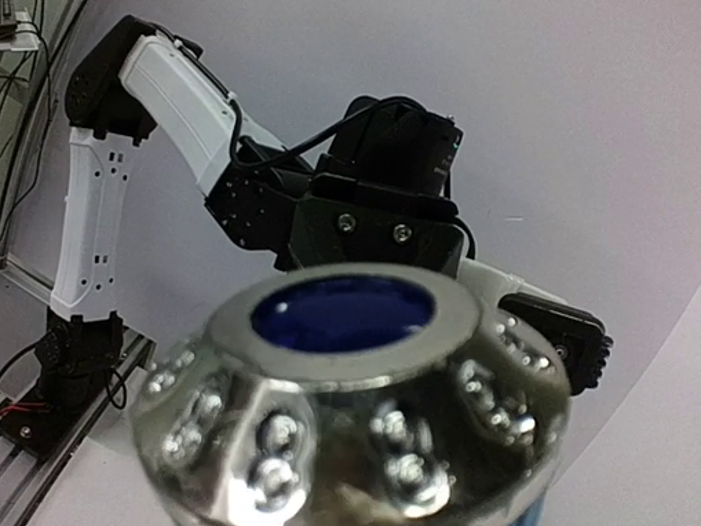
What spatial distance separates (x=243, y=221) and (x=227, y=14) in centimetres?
40.0

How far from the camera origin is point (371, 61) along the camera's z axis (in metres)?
0.567

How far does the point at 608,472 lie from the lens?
2.203ft

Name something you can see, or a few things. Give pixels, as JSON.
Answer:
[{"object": "knob", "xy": [351, 411]}]

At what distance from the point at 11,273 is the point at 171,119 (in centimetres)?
52.9

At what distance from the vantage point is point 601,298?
66.6 cm

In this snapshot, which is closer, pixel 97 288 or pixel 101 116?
pixel 101 116

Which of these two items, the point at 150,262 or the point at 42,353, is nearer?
the point at 42,353

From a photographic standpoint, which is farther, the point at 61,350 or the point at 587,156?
the point at 587,156

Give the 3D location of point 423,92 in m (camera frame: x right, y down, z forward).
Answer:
(0.093, -0.218, 0.579)

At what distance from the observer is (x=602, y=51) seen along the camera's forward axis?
0.556 metres

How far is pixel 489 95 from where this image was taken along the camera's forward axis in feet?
1.902

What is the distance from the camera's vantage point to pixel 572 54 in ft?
1.834

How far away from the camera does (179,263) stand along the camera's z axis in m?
0.652

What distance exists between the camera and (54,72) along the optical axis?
0.545m

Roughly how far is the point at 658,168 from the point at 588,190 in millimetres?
132

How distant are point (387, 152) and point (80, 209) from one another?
0.322m

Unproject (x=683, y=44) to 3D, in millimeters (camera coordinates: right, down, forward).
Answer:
(507, -328, 545)
